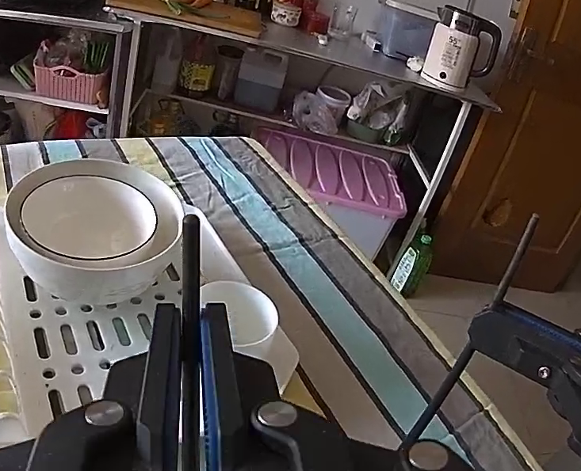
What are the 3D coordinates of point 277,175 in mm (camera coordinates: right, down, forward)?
(-19, -85, 687)

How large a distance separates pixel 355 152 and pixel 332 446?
5.697 feet

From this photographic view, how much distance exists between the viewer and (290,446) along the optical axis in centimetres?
7.6

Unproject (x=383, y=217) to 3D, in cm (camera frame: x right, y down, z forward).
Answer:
(29.5, -5.4, 152.7)

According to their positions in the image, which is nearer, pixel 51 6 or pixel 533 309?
pixel 51 6

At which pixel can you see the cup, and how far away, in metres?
[245,315], 0.373 metres

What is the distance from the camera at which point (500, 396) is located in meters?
1.496

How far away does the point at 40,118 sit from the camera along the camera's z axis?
4.973ft

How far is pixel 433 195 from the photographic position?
170.3 centimetres

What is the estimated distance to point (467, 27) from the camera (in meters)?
1.259

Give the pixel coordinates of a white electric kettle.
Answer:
[459, 47]

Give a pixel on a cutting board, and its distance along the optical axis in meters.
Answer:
(232, 21), 1.259 meters

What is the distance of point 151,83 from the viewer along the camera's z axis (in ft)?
5.146

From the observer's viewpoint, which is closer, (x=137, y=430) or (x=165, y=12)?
(x=137, y=430)

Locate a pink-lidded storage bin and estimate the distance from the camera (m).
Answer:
[338, 184], 1.554 m

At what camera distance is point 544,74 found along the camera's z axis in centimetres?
141.8

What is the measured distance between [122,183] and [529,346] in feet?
1.222

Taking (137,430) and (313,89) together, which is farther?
(313,89)

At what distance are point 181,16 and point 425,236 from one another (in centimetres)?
105.2

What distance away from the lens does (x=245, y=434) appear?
79 mm

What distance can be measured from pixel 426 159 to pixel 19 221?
151.9cm
